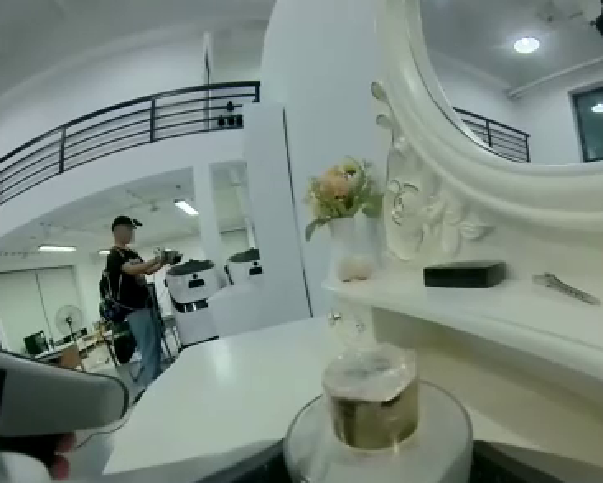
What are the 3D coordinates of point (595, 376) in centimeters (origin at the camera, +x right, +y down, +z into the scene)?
(10.4, 4.1, 4.0)

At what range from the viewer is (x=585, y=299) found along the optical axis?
3.40 inches

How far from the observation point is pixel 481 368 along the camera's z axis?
17.8 cm

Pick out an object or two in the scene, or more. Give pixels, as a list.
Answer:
- small container (379, 473)

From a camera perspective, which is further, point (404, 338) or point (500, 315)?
point (404, 338)

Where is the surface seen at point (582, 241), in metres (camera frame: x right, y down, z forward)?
(0.193, -0.017, 0.110)

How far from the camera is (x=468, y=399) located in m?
0.14

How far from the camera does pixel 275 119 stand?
64.42 inches

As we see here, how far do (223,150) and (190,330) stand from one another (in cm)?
229.7

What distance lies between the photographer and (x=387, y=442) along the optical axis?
1.97 inches

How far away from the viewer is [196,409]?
238 millimetres

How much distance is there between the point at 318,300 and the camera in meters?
1.42

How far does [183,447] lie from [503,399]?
0.929 feet

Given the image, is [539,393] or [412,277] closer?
[539,393]

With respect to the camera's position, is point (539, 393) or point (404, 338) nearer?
point (539, 393)

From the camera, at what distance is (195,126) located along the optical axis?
374.5 centimetres

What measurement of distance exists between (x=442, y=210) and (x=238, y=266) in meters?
2.70

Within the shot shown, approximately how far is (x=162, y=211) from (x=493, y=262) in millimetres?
5175
